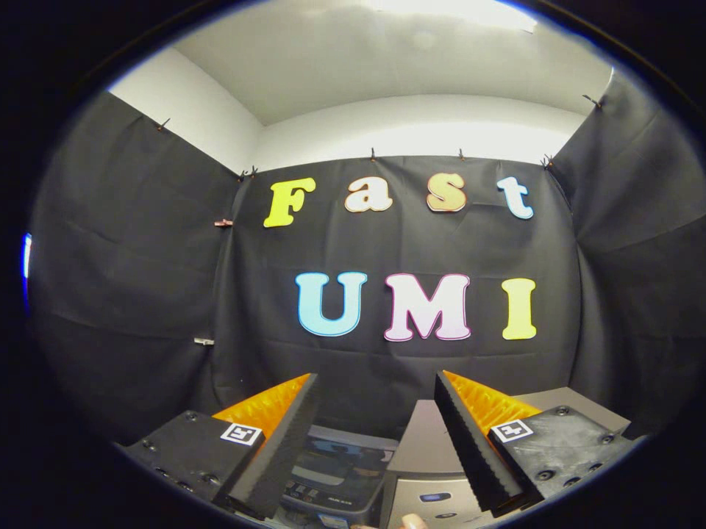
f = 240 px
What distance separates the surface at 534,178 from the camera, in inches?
Maybe 37.4 in.

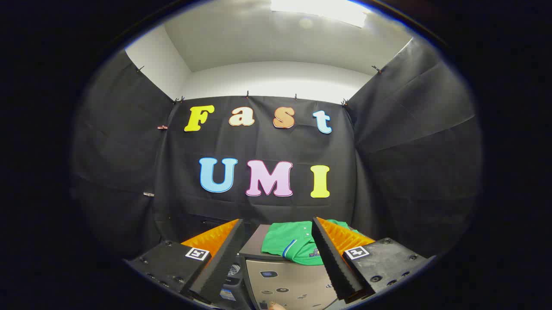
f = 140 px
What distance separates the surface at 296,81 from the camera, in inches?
Maybe 63.9 in.

